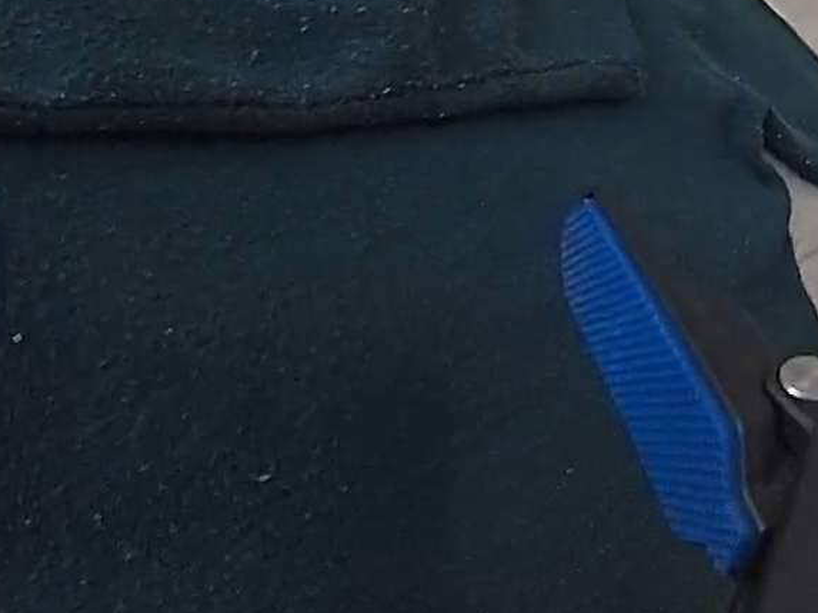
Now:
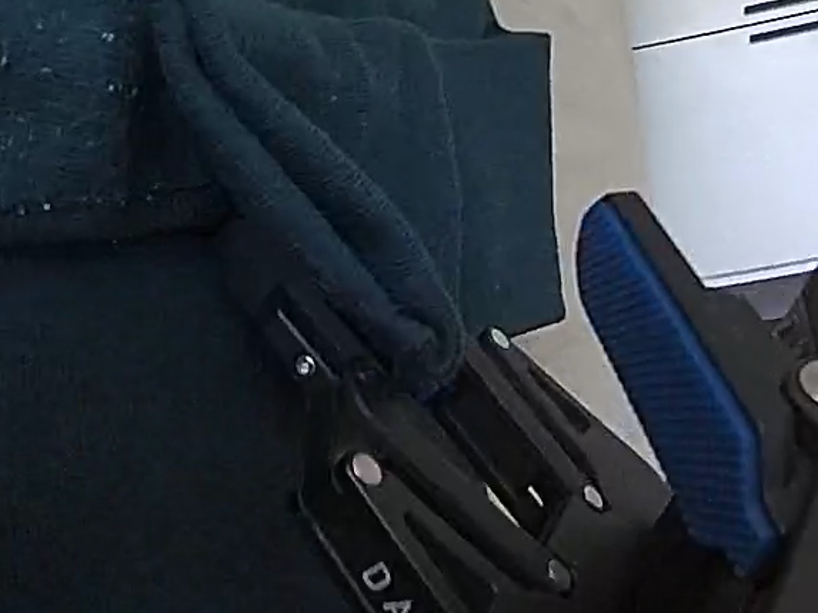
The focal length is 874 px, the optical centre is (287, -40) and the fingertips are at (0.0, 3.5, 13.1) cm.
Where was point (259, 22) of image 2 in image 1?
out of view
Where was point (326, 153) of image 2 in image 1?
[567, 22]
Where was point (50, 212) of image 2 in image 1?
[390, 94]
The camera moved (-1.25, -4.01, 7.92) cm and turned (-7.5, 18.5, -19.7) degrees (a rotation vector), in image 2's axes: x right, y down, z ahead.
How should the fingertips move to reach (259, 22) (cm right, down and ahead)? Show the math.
Same point in image 1: out of view, so can't triangulate
Depth by eye ≈ 19.9 cm
Right of the camera = (x - centre x) × depth / focal length = (259 - 287) × 19.9 / 874 = -0.6 cm
Down from the camera = (y - centre y) × depth / focal length = (22 - (-40)) × 19.9 / 874 = 1.4 cm
Offset = (right, down, depth) - fingertips = (-0.6, 1.4, 19.9) - (0.0, 3.5, 13.1) = (-0.6, -2.1, 6.8) cm
Would closing now pinch that exact spot? no
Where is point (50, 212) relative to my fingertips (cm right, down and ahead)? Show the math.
Same point in image 1: (390, 94)
Lens distortion: large, but it mostly cancels out here
With the camera's turn undone = (390, 94) rotated by (7.5, -18.5, 19.7) degrees = (78, -40)
Disparity in y = -40 - 212 = -252 px
Pixels from centre = -40 - (-40) = 0 px
Depth = (focal length × move down - pixels from centre × move ahead) / disparity = (874 × (-4.01) - 0 × 7.92) / (-252) = (-3504.74 - 0) / (-252) = -3504.74 / (-252) = 13.9 cm
Right of the camera ≈ -4.0 cm
Down from the camera ≈ 4.2 cm
Offset = (right, down, depth) - fingertips = (-4.0, 4.2, 13.9) - (0.0, 3.5, 13.1) = (-4.0, 0.7, 0.8) cm
Would closing now pinch that exact spot? maybe
